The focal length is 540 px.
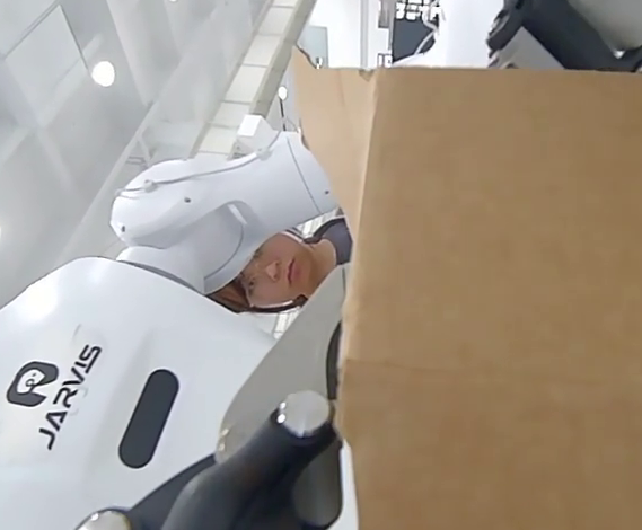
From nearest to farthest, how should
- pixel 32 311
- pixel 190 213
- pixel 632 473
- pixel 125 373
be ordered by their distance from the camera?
pixel 632 473
pixel 125 373
pixel 32 311
pixel 190 213

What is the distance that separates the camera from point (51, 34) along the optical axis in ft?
15.649

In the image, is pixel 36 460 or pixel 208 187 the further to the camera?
pixel 208 187

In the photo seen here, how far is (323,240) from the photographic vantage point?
3.295 ft

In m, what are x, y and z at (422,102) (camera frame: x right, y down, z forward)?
(0.018, -0.031, 0.098)

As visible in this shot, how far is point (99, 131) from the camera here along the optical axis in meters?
5.444

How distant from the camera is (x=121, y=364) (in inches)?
15.17

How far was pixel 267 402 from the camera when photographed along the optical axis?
92 mm

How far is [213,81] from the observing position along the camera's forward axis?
6.465m

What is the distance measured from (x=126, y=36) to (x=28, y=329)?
5.827 meters

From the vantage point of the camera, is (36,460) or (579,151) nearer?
(579,151)

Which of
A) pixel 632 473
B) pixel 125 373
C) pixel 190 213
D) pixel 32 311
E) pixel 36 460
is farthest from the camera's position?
pixel 190 213

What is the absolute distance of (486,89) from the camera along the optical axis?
3.92 inches

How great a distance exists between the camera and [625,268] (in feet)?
0.216

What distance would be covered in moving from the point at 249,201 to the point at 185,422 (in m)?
0.254

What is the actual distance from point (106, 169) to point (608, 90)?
594.7 cm

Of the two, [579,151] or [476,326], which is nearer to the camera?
[476,326]

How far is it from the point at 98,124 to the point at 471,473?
597.8 cm

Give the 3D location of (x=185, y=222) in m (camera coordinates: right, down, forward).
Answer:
(-0.137, -0.046, 0.556)

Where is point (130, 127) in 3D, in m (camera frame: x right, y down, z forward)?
(-1.996, -1.454, 5.777)

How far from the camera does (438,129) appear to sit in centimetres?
9.2

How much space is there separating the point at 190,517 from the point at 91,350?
0.347 metres

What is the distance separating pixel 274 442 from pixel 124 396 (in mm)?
327
